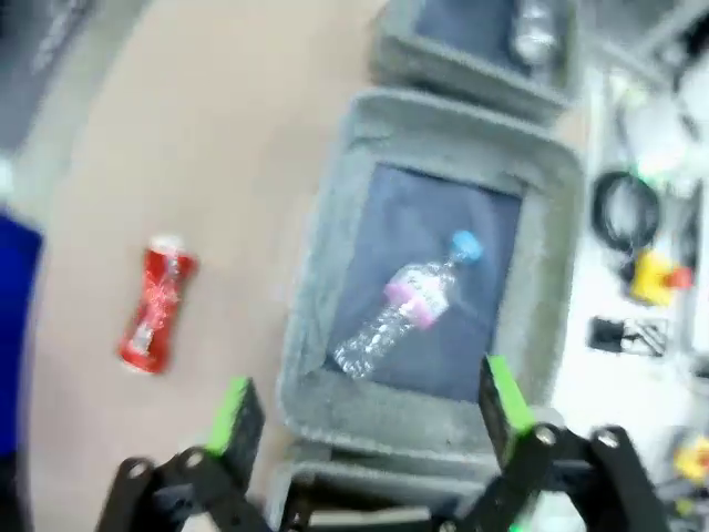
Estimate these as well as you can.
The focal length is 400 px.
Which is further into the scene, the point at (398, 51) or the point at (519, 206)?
The point at (519, 206).
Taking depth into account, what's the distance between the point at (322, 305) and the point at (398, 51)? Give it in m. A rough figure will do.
Around 0.25 m.
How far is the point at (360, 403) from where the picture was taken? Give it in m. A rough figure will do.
Around 0.36 m.
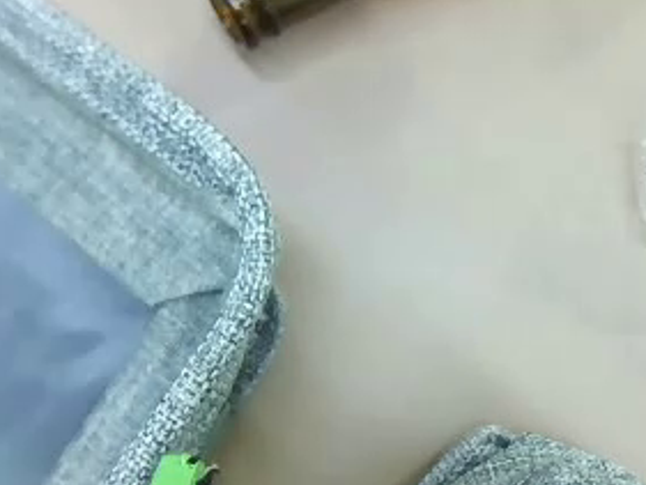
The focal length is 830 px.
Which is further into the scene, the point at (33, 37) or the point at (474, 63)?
The point at (474, 63).
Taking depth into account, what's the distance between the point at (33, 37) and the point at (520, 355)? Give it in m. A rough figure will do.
Around 0.18 m.
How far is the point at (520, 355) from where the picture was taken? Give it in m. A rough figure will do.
Around 0.26 m.
